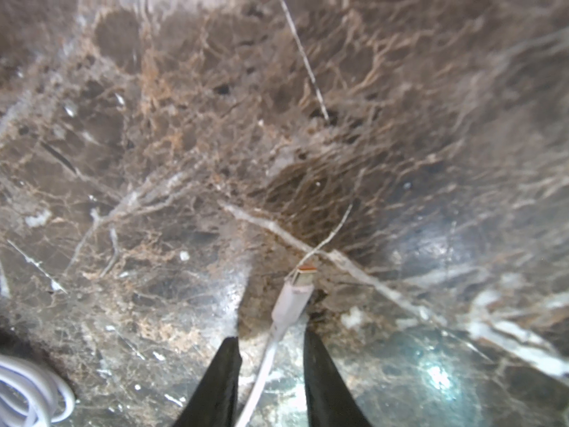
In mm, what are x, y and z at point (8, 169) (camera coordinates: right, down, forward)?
(-115, -17, 92)

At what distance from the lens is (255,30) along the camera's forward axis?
0.07 metres

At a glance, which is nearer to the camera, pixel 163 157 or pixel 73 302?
pixel 163 157

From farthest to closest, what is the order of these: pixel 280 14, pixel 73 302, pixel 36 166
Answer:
pixel 73 302
pixel 36 166
pixel 280 14

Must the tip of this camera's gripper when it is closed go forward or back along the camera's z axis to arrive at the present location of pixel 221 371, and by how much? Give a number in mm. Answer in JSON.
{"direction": "back", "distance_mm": 23}

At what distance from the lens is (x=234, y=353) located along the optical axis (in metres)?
0.09

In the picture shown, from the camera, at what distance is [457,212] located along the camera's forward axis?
0.245ft

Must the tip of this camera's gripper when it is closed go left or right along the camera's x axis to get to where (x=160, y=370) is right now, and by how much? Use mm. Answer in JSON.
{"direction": "left", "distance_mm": 57}

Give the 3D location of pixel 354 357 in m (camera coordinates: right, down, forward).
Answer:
(0.027, 0.053, 0.097)

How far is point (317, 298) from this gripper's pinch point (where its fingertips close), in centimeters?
2.7

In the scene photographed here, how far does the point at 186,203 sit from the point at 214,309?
0.144ft

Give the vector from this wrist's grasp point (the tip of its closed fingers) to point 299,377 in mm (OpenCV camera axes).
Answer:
(11, 16, 9)

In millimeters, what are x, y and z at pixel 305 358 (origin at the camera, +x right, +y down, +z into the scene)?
(8, 51, 91)

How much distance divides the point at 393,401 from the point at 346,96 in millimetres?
111

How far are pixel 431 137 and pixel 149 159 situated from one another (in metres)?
0.09

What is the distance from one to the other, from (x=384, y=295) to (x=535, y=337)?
0.05m

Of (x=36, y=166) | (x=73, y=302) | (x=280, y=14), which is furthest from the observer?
(x=73, y=302)

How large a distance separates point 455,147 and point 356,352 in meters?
0.07

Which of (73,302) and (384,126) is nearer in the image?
(384,126)

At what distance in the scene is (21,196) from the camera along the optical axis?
9.5 centimetres

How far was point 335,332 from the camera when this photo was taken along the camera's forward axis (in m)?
0.09

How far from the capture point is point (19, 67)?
0.256 ft

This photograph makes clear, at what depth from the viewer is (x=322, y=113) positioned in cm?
7.1

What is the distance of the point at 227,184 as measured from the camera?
0.08 meters

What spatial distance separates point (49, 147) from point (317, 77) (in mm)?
102

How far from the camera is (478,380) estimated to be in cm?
9.2

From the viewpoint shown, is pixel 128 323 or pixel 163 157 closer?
pixel 163 157
